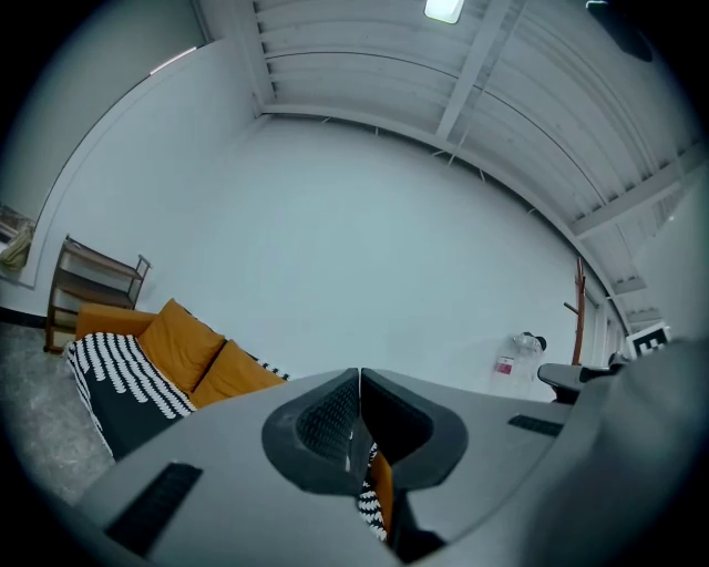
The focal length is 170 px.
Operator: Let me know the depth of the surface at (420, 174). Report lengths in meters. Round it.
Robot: 1.15
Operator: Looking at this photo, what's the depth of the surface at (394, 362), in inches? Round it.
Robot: 34
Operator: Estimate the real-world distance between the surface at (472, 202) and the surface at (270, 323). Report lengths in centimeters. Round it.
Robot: 170
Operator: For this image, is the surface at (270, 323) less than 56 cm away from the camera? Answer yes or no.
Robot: No.
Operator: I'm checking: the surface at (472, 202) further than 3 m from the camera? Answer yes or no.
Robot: No.
